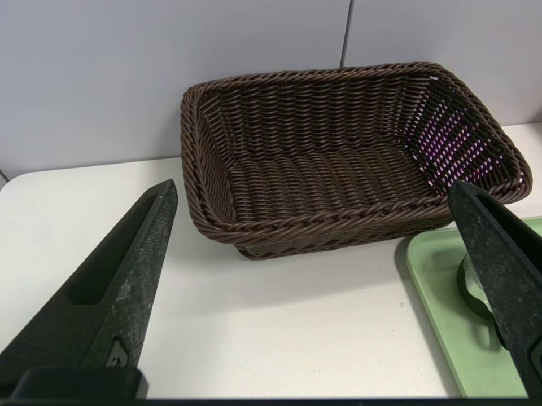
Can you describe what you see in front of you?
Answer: An empty dark brown woven basket sits on a white surface near a pale wall. To the right there is part of a green tray with an item on it, partly hidden by one of your gripper fingers. Your two dark gripper fingers reach in from the left and right edges.
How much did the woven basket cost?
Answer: Can't tell from the photo.
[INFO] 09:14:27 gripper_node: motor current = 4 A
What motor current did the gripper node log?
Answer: 4 A
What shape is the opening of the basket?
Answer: It is roughly rectangular with rounded corners.
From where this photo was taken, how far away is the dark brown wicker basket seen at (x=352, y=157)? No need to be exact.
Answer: 45 cm
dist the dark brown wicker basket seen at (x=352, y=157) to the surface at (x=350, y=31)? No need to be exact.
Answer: 14 cm
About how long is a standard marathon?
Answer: About 42 kilometres.
